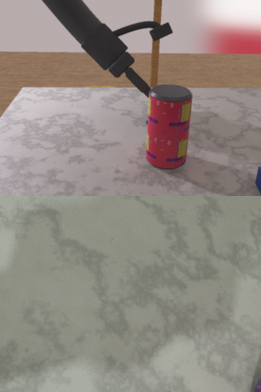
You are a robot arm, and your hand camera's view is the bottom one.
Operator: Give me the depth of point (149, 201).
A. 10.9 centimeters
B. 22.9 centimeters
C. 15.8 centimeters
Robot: B.
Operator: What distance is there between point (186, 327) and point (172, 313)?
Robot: 1.4 centimeters.
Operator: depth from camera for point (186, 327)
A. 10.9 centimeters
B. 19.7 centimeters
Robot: B.
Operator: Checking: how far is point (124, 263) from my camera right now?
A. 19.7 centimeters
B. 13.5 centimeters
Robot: A.
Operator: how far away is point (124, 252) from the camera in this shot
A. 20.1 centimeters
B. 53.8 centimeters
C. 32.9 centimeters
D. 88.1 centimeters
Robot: A.
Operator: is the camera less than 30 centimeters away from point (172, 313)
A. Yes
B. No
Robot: A.
